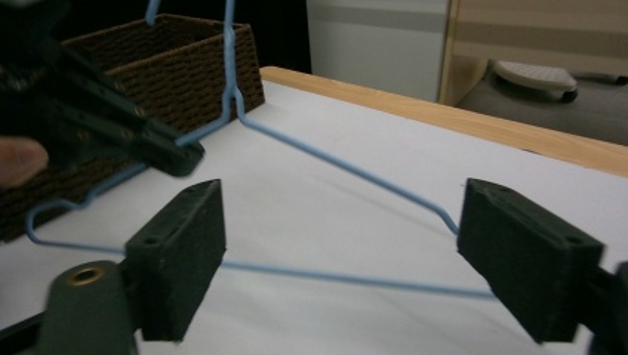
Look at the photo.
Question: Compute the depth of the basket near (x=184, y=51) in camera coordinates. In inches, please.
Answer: ~15.6 in.

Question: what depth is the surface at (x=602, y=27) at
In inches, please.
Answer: ~38.7 in.

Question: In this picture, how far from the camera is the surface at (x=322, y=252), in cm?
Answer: ~27.9 cm.

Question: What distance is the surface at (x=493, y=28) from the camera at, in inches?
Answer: ~46.5 in.

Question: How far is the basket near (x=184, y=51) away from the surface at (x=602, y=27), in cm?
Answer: ~123.4 cm.

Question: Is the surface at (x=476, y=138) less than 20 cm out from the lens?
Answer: No.

